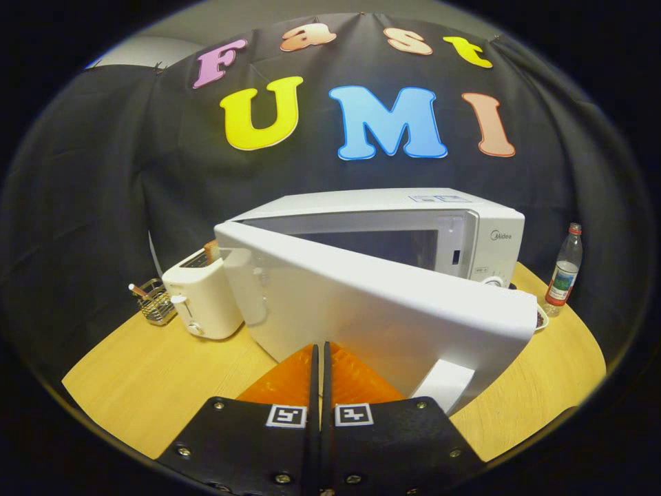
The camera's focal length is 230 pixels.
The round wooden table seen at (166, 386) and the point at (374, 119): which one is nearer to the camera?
The round wooden table seen at (166, 386) is closer.
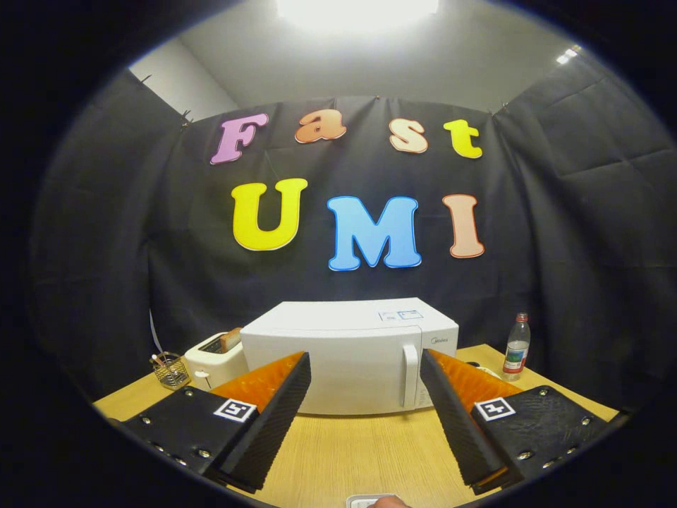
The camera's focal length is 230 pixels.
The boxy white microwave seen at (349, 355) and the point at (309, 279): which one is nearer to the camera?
The boxy white microwave seen at (349, 355) is closer.
